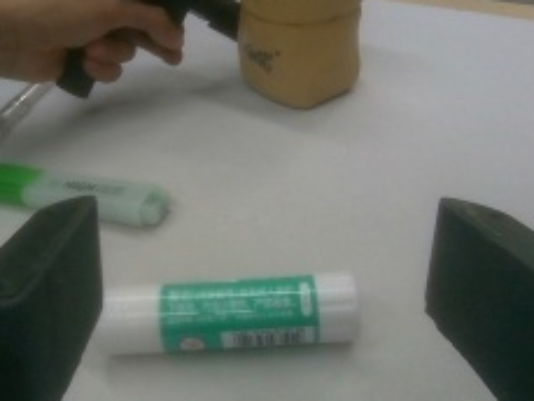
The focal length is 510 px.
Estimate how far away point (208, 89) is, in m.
0.373
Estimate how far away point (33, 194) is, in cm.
27.6
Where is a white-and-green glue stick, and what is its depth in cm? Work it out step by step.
Position in the image: (232, 311)
Endpoints: (225, 281), (229, 349)
Size in the image = sqrt((229 - 225)**2 + (349 - 281)**2) = 68 px
Real size ~ 2.4 cm
Distance from the camera = focal length * real size / size in the image = 510 * 2.4 / 68 = 18.0 cm
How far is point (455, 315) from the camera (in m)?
0.089
